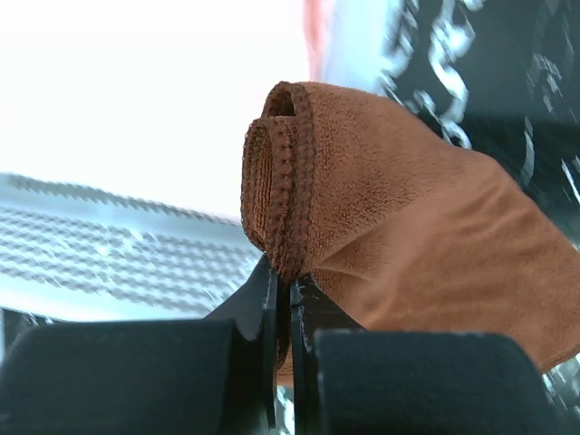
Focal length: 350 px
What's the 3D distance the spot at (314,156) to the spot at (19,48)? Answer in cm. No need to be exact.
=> Roughly 30 cm in a straight line.
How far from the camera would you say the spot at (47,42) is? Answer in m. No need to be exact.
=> Around 0.28 m.
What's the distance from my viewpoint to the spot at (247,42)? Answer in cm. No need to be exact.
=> 25 cm or so.
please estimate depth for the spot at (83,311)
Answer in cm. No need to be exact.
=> Somewhere near 32 cm.
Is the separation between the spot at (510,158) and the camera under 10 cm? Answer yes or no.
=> no
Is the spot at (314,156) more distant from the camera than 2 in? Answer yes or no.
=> yes
